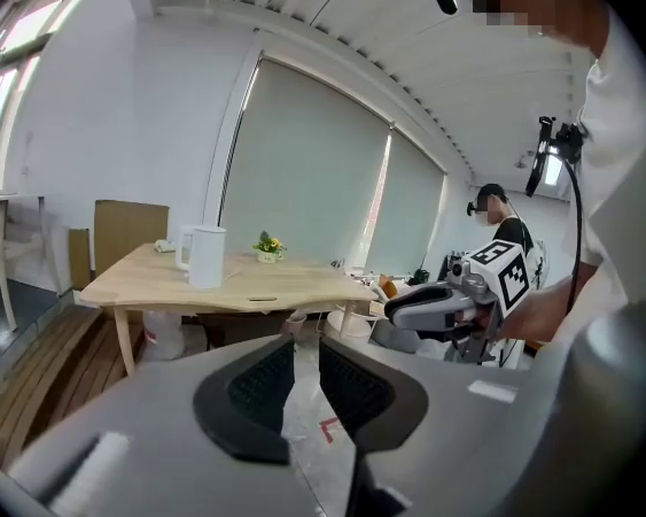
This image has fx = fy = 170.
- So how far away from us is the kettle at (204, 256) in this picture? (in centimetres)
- 57.2 cm
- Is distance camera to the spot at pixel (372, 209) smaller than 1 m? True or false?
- False
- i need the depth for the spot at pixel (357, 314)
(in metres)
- 1.398 m
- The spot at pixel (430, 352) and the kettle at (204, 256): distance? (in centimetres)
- 230.6 cm
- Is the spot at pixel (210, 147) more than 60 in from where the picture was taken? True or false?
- False
